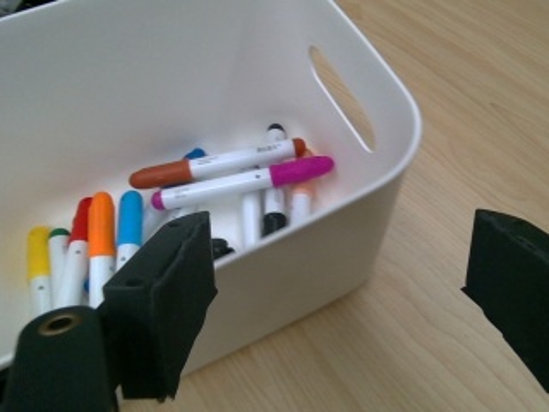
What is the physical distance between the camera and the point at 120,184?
31.7 centimetres

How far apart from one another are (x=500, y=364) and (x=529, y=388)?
20 mm

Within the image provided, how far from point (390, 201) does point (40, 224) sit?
0.902ft

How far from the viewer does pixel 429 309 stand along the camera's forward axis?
0.243 m

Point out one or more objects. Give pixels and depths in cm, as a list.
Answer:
- white bin (314, 239): 14.9 cm

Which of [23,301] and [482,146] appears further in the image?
[482,146]

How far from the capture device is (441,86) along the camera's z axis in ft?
1.101

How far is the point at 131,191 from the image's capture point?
287 mm

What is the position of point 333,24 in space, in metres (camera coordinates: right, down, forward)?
(0.030, -0.092, 0.187)

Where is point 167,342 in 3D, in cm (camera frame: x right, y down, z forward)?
(-2.0, 2.6, 7.2)

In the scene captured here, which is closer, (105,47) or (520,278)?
(520,278)

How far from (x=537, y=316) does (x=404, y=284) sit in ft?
0.625

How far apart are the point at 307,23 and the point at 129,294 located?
0.201 meters

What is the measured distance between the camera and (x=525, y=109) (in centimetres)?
31.0

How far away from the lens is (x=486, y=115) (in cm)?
31.3

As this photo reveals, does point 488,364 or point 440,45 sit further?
point 440,45

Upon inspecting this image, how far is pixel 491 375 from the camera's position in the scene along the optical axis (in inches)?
8.60

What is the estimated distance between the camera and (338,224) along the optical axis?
0.145 m
